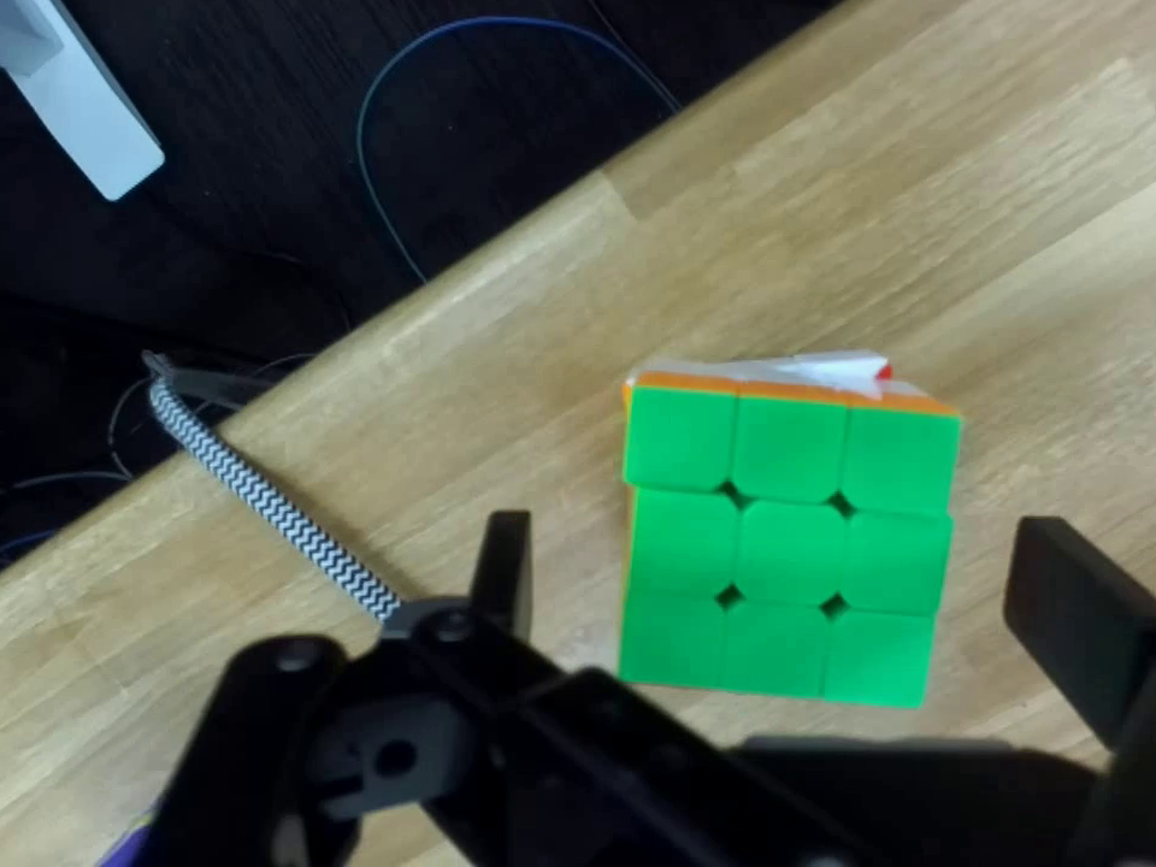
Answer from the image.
How wide must the gripper open to fit around the green-topped cube at x=679, y=419?

Around 1.8 centimeters, I'd say.

